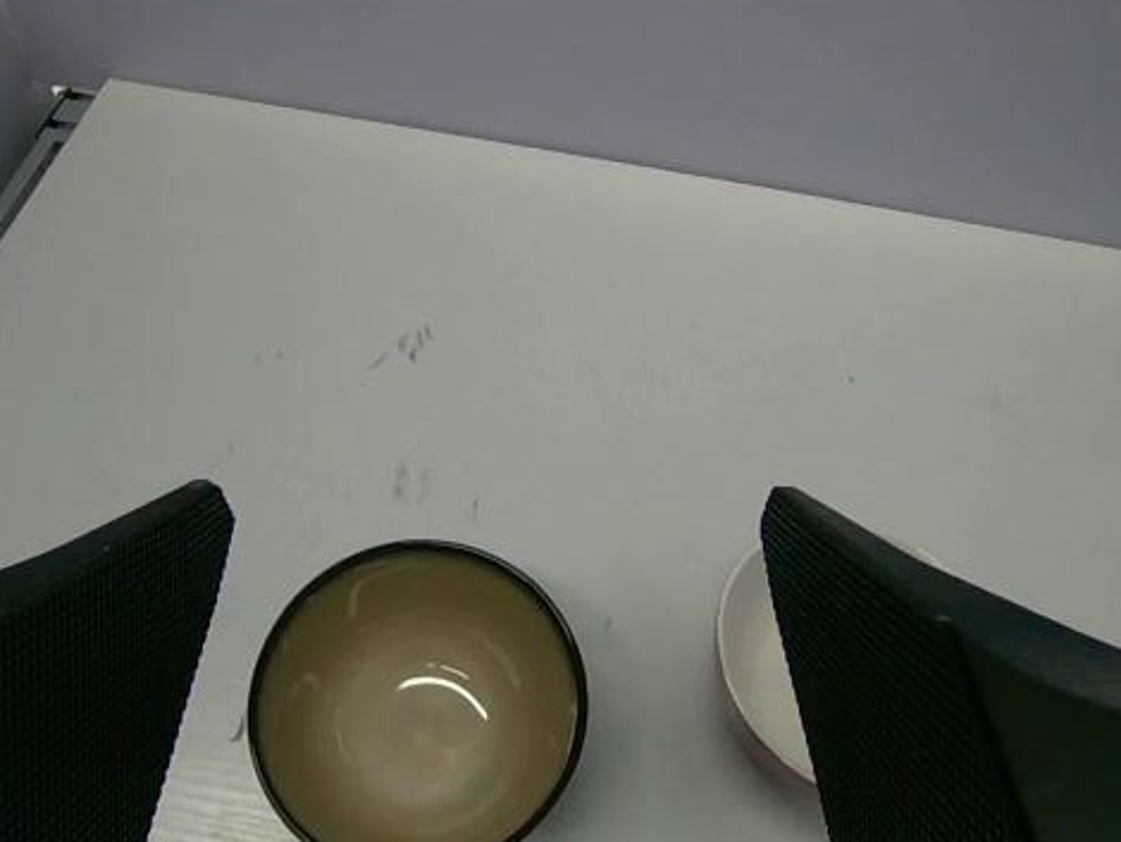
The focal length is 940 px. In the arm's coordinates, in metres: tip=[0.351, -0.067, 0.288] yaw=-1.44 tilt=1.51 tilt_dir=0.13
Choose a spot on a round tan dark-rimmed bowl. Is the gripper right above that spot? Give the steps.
Round tan dark-rimmed bowl: pixel (418, 707)
Spot straight below the gripper: (447, 830)
Offset right in the image ≈ -0.015 m
Offset up in the image ≈ 0.049 m
Image right, in the arm's axes = (cos(yaw), sin(yaw)) = (cos(-1.44), sin(-1.44)) = (0.130, -0.991)
Image up, in the arm's axes = (-sin(yaw), cos(yaw)) = (0.991, 0.130)
Move = offset right * image right + offset up * image up = -0.015 * (0.130, -0.991) + 0.049 * (0.991, 0.130) = (0.047, 0.021) m
Goal = tip + move = (0.351, -0.067) + (0.047, 0.021) = (0.398, -0.046) m
Distance to move = sqrt(0.047^2 + 0.021^2) = 0.051 m
Lined up (within 0.02 m)? 0.051 >= 0.02, so no
